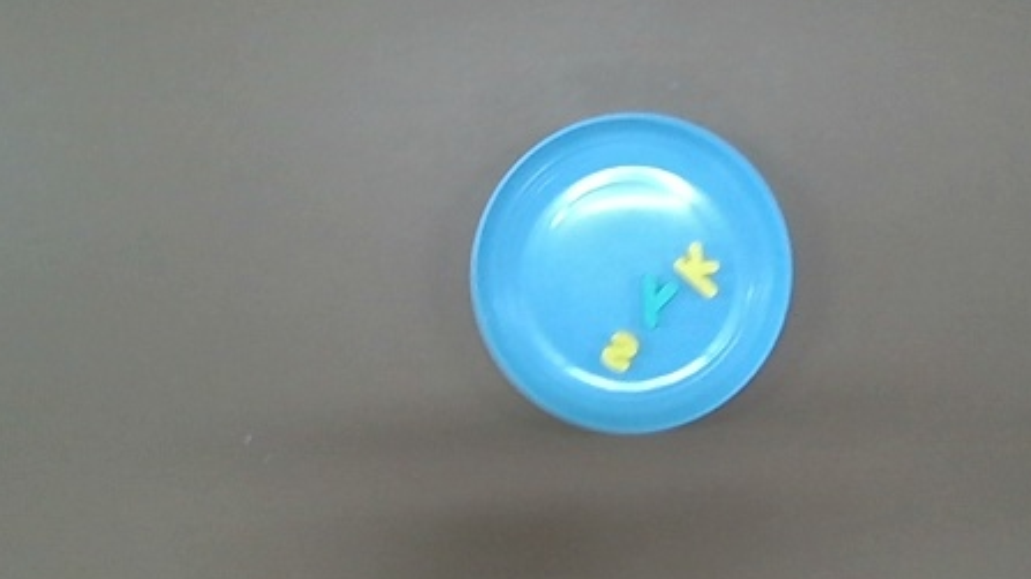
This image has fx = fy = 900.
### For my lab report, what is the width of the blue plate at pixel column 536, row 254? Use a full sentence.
Side to side, the width of the blue plate at pixel column 536, row 254 is about 0.198 metres.

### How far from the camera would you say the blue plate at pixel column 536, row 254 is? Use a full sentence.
The blue plate at pixel column 536, row 254 has a depth from the camera of 0.564 metres.

